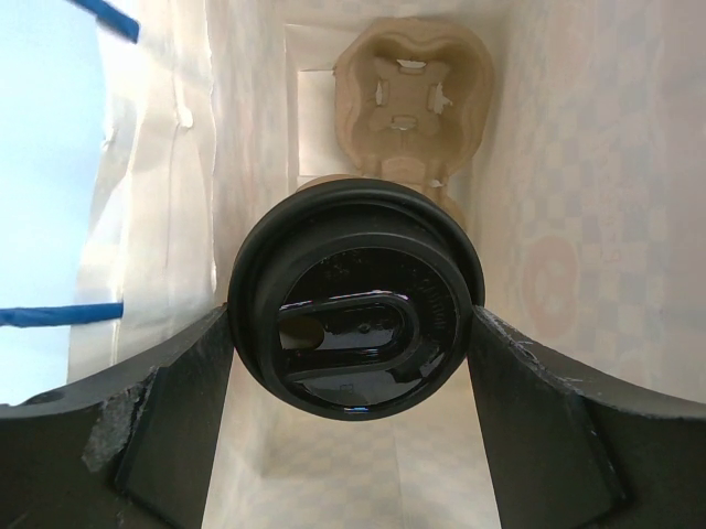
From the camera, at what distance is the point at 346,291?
125 mm

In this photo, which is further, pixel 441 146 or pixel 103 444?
pixel 441 146

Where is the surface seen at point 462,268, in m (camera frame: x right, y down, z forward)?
(0.034, 0.001, 0.139)

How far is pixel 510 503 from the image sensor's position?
108 mm

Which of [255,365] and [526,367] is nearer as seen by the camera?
[526,367]

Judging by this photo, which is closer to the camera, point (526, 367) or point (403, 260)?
point (526, 367)

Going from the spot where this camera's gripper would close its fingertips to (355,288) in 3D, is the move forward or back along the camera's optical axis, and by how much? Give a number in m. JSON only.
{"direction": "back", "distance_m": 0.024}

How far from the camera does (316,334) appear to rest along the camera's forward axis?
0.429 ft

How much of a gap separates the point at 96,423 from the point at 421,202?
99 millimetres

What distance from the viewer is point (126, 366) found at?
9.1 cm

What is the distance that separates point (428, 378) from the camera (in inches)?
5.43

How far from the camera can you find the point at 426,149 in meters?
0.311

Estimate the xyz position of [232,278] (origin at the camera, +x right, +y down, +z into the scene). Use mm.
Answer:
(-38, 4, 128)

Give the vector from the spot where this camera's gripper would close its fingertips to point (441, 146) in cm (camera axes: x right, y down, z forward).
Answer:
(6.3, -10.4, 15.9)

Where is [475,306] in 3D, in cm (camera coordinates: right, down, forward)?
(3.9, 1.4, 14.2)

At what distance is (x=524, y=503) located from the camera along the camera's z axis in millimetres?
99

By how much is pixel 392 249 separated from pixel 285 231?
0.032 metres

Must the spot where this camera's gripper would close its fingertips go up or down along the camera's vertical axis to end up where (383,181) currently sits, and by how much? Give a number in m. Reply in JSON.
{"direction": "up", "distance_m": 0.044}

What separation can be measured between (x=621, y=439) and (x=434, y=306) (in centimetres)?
7.0

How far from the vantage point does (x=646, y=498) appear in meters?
0.061

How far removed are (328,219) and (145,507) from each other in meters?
0.081

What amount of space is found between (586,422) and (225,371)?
0.102 m

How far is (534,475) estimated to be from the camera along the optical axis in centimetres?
9.4

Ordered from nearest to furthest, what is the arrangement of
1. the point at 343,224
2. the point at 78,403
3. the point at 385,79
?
1. the point at 78,403
2. the point at 343,224
3. the point at 385,79

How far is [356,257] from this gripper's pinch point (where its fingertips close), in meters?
0.034

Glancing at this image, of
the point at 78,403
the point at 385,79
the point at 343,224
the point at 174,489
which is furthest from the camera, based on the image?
the point at 385,79

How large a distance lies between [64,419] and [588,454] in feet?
0.273
